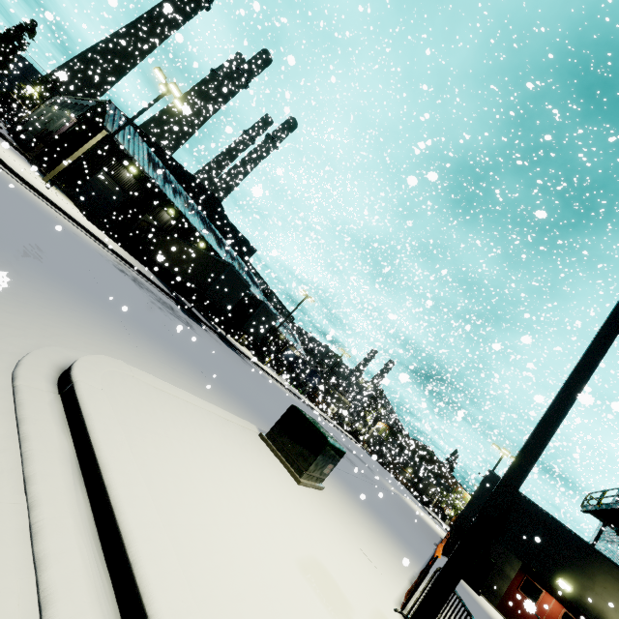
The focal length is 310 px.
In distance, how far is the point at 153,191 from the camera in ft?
99.2

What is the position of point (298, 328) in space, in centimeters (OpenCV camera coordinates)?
(-241, 409, 6712)

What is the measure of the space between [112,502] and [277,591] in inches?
70.4

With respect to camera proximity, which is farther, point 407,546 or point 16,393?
point 407,546

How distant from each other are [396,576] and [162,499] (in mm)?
5879

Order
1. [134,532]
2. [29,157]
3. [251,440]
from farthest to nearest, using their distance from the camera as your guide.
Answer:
1. [29,157]
2. [251,440]
3. [134,532]

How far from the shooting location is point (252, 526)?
141 inches

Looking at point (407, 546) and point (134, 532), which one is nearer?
point (134, 532)

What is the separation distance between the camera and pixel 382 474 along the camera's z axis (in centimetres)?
4062

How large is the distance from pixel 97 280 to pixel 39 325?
5749mm

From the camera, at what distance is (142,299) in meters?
12.9

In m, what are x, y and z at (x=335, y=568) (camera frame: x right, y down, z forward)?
(0.36, 3.63, 4.35)

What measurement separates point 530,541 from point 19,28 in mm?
109410

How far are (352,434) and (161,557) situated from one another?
7222 cm

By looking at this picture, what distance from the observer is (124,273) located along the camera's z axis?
49.7ft

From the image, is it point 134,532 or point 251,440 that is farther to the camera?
point 251,440

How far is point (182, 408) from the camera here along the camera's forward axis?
5.02 meters

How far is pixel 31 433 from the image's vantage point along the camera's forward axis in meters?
2.55

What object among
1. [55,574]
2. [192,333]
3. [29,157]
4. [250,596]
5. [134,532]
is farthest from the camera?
[29,157]

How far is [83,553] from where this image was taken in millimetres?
2049

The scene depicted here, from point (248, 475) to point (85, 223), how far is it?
1927 cm

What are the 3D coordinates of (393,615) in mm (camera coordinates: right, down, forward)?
(1215, 4447, 4496)

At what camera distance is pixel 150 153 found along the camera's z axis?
27.8m
